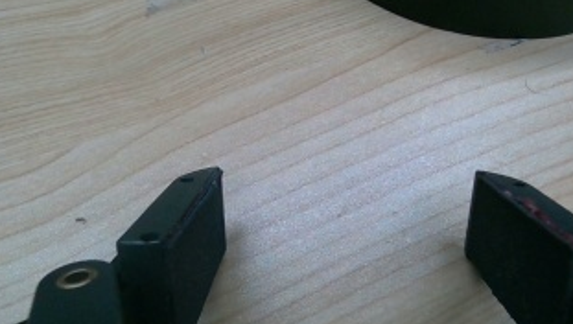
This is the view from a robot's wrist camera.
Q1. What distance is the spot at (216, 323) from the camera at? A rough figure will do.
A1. 4in

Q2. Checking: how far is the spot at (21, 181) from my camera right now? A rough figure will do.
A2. 5in

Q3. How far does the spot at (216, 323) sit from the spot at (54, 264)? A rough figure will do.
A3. 2in

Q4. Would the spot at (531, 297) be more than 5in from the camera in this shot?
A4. No

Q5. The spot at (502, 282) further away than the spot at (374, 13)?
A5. No

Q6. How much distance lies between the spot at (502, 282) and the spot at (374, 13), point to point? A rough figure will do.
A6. 4in

